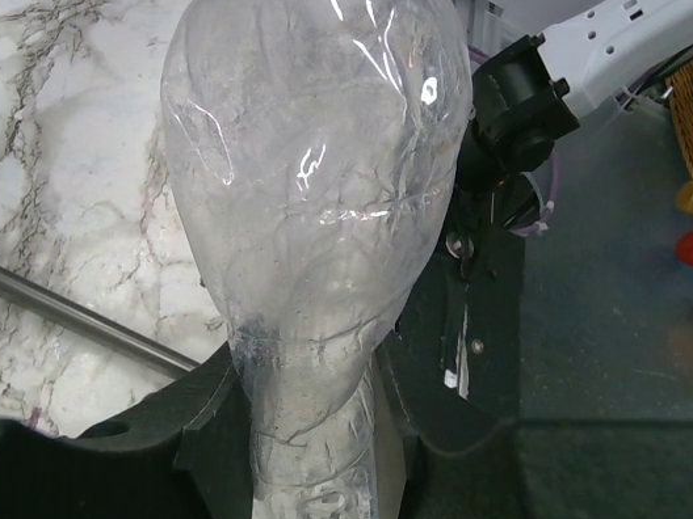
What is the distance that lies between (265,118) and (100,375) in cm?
28.7

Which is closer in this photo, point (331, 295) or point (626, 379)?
point (331, 295)

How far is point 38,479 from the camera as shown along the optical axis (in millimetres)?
43

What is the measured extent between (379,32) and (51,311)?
29.3 cm

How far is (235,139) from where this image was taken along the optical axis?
10.5cm

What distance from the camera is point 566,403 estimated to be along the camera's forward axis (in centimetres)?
46.7

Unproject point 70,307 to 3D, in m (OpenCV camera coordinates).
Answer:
(-0.172, 0.030, 0.317)

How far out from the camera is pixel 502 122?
1.362ft

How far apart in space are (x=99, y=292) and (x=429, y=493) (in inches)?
13.73

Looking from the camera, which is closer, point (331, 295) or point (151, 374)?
point (331, 295)

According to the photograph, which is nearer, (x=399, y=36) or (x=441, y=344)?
(x=399, y=36)

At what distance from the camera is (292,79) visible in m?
0.10

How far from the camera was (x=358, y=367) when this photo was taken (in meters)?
0.12

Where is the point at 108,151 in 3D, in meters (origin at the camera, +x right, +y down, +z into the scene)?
(-0.186, -0.084, 0.398)

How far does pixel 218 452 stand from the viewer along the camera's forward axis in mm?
91

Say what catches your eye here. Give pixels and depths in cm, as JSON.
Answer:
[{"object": "bottle", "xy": [316, 197], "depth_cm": 10.6}]

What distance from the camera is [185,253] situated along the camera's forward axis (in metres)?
0.39

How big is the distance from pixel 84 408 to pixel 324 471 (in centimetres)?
25.2
